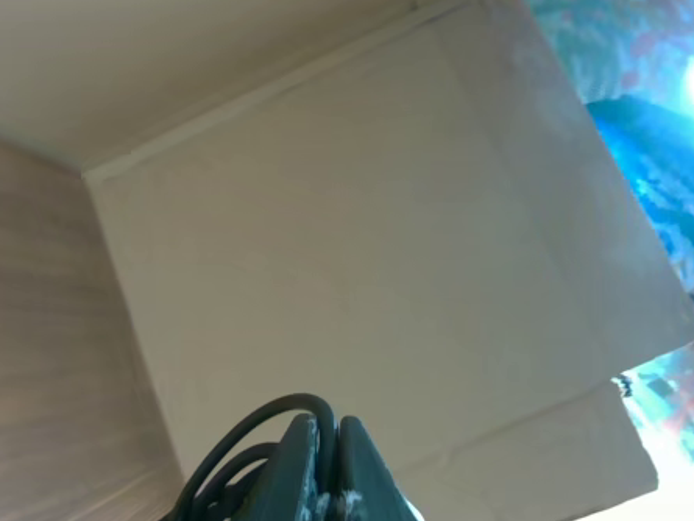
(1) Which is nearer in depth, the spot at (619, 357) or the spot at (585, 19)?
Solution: The spot at (619, 357)
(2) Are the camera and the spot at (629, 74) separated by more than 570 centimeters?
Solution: No
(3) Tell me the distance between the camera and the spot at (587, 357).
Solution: ~73 centimeters
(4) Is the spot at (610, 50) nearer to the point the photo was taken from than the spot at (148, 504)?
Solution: No
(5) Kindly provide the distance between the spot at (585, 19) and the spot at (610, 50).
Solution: ~19 centimeters
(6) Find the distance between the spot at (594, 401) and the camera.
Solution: ~72 centimeters
